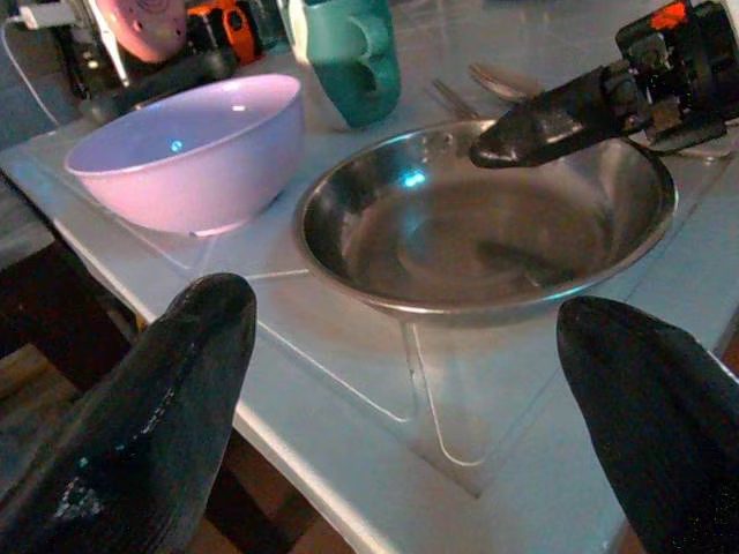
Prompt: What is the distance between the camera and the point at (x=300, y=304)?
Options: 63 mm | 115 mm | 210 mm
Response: 210 mm

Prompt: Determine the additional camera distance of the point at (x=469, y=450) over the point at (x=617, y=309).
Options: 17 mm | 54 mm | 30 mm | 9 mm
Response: 54 mm

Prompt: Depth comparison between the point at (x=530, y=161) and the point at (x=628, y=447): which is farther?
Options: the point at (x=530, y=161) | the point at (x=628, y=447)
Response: the point at (x=530, y=161)

